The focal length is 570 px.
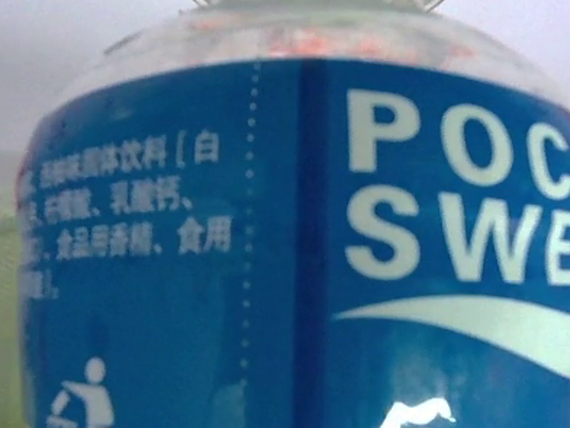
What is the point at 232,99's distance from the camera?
56mm

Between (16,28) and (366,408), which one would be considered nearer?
(366,408)

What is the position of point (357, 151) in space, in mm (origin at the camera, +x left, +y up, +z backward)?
(-7, 6, -54)

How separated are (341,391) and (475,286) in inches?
0.66

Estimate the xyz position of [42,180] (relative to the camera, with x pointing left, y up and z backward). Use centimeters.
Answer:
(2.7, 0.4, -6.5)

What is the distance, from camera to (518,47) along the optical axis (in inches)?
15.49

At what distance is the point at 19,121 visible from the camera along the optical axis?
0.37 m

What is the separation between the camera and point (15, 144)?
376 mm

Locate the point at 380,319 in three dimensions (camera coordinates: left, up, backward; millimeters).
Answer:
(-9, -10, -52)

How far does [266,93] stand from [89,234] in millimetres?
23

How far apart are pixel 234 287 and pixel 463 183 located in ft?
0.08

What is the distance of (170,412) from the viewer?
0.05 m

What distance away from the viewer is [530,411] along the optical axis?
5.7 cm

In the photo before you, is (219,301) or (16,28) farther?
(16,28)

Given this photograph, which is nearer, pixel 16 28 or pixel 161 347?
pixel 161 347

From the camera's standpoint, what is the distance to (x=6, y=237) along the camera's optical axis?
287mm

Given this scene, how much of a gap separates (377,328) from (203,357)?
1.6 centimetres

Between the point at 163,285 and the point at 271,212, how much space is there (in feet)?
0.04

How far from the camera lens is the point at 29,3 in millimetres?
326

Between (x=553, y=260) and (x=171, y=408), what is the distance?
42 millimetres

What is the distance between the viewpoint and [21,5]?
1.068 ft
